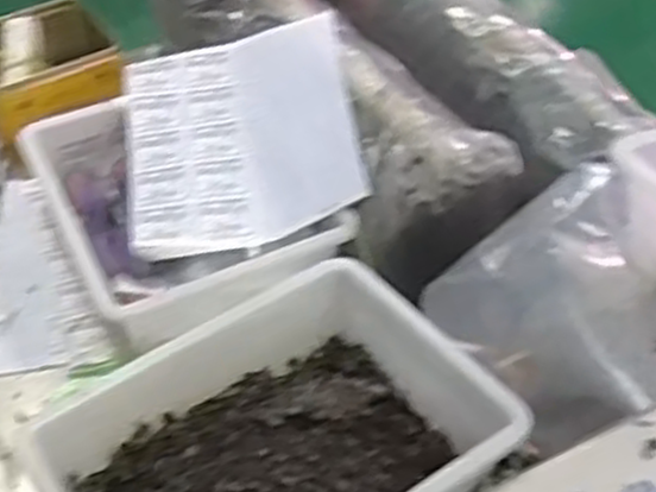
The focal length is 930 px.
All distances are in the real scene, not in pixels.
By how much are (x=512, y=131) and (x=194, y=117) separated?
0.389 m

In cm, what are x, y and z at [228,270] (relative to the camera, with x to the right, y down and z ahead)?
(-10.3, 2.6, 97.4)

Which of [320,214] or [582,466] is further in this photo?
[320,214]

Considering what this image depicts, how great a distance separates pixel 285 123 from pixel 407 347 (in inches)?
13.57

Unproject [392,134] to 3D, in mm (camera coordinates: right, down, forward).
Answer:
(73, -123, 1029)

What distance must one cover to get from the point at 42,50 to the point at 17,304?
0.450m

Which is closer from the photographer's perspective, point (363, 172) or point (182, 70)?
point (363, 172)

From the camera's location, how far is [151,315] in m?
0.958

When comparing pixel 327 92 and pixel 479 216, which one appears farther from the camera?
pixel 327 92

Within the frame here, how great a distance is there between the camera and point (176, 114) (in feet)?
3.803

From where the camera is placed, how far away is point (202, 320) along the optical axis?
38.11 inches

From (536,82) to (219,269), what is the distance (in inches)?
17.67

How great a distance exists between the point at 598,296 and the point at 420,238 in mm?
213

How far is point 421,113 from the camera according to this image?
3.373 feet

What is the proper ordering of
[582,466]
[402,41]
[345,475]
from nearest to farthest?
[582,466], [345,475], [402,41]

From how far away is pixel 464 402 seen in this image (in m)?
0.832

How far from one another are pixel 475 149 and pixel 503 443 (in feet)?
1.148

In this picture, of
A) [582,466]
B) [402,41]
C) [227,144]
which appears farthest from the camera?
[402,41]

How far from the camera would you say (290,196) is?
103.3 cm

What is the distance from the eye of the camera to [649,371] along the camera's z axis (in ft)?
2.422

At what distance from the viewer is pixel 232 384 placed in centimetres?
91.9

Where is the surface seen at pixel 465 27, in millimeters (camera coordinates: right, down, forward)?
(181, -285, 1217)

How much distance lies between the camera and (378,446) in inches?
33.49
